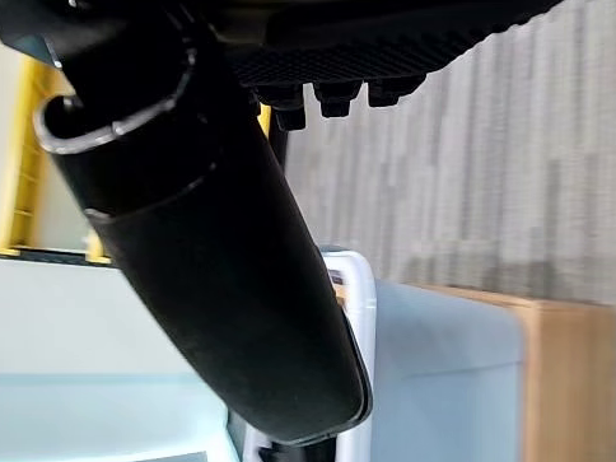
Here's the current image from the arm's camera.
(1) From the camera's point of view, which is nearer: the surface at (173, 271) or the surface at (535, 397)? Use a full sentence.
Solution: Between the surface at (173, 271) and the surface at (535, 397), the lens is nearest to the surface at (173, 271).
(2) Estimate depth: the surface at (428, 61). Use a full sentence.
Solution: The photo places the surface at (428, 61) at a depth of 77mm.
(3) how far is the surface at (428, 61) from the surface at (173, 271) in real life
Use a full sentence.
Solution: Measured point to point, the surface at (173, 271) and the surface at (428, 61) are 63mm apart.
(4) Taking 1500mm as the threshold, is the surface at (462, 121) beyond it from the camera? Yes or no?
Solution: No
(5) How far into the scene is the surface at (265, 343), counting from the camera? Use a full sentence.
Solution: Seen from the camera, the surface at (265, 343) lies at a depth of 76mm.
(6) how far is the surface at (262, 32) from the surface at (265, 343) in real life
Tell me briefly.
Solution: Straight-line distance, the surface at (265, 343) to the surface at (262, 32): 57mm.
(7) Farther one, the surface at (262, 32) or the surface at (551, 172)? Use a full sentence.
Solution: Comparing the surface at (551, 172) and the surface at (262, 32), the more distant object is the surface at (551, 172).
